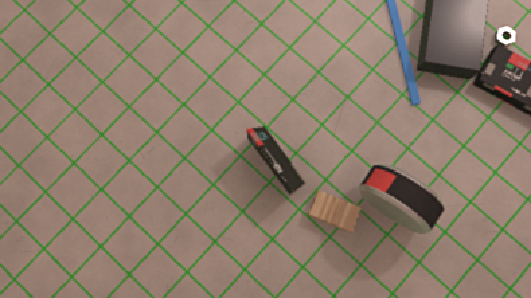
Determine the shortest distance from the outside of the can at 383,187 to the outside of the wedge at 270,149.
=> Approx. 61 mm
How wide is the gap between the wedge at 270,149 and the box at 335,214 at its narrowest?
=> Approx. 15 mm
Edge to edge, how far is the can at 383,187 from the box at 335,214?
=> Approx. 9 mm
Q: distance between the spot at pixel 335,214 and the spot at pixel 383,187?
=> Approx. 76 mm
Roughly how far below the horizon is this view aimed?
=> Approx. 80 deg
